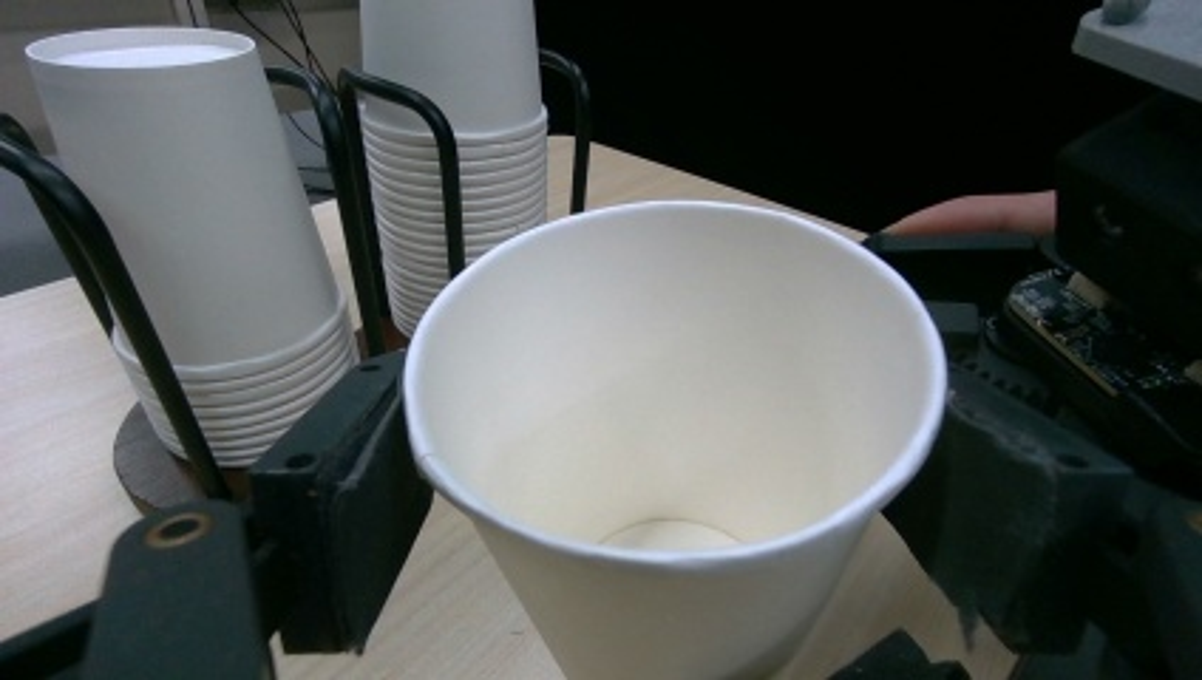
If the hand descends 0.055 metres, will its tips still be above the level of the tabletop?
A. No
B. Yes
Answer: B
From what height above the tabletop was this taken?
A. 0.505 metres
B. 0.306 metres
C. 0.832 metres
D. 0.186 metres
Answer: D
